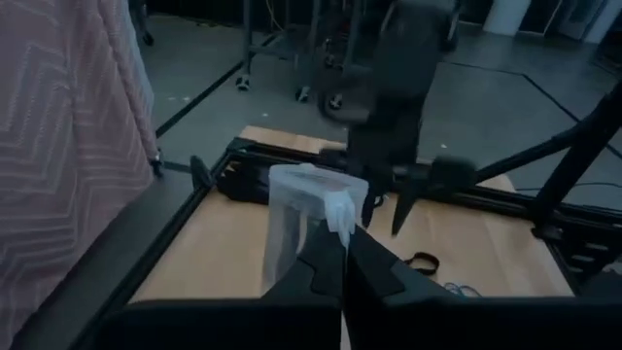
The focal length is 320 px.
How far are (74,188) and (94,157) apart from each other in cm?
14.5

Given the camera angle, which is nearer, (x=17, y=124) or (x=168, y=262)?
(x=168, y=262)

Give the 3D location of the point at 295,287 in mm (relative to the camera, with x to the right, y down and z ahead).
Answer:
(-3, 21, 61)

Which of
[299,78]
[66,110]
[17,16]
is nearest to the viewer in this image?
[17,16]

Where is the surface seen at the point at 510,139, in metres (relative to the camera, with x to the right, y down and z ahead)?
(1.731, -0.336, 2.731)

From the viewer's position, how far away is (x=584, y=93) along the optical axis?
400.1 centimetres

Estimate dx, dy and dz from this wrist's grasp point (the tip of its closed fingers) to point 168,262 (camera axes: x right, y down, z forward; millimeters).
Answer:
(-249, 120, 409)

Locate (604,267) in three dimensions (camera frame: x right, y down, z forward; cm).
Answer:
(69.9, 21.6, 74.8)

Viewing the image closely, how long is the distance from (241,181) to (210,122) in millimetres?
1948

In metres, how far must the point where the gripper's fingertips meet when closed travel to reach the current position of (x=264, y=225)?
0.518

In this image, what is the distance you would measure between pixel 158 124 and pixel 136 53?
110.9 centimetres

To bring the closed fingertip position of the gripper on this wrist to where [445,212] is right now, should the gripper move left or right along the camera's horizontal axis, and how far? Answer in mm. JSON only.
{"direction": "right", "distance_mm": 286}

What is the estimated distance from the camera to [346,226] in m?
0.096

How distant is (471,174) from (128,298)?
486mm

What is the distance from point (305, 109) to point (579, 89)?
150.98 inches

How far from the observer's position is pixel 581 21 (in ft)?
17.679

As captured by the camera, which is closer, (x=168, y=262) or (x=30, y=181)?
(x=168, y=262)

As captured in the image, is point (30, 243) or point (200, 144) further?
point (200, 144)

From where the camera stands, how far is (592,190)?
2.231 metres

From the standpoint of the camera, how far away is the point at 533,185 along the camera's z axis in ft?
6.906

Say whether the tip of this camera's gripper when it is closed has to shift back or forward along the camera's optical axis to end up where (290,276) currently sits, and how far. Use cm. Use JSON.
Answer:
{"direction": "back", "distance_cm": 4.3}

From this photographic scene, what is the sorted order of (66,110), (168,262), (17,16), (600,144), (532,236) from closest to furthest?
1. (168,262)
2. (600,144)
3. (532,236)
4. (17,16)
5. (66,110)

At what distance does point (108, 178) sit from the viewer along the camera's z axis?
124.0 cm

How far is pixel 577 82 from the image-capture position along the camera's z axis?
4.370 metres

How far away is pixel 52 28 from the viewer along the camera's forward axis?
0.908 metres

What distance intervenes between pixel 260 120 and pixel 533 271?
2.258 m

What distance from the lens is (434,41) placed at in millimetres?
275
